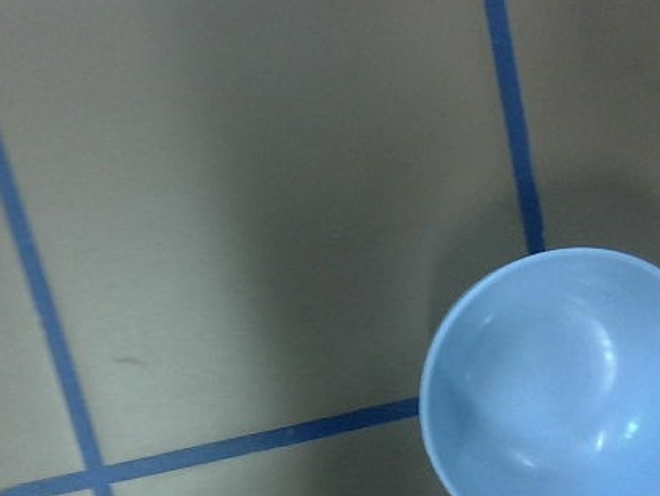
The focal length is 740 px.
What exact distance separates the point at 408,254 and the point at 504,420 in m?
0.095

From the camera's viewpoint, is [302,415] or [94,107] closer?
[94,107]

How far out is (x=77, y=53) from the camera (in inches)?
13.63

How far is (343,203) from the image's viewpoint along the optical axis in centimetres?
35.9

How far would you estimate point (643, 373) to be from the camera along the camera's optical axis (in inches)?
13.75

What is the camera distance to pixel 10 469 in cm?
37.1

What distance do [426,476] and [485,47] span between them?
215mm

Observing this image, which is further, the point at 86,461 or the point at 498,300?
the point at 86,461

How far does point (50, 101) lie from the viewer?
34.9 cm

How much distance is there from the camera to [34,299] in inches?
14.18

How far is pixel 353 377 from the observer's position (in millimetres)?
370

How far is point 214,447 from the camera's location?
1.222 feet

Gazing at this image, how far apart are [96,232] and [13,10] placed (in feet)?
0.349

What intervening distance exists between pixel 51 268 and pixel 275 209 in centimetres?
11.2

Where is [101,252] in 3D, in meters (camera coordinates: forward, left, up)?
(0.358, 0.111, -0.002)

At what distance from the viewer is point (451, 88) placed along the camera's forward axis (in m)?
0.353

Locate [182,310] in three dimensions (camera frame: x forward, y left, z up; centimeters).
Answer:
(36.3, 7.3, -3.1)

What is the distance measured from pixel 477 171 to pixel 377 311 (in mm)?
84

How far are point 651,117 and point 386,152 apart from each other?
12.7 centimetres

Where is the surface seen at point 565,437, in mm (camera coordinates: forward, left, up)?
(363, -117, -94)
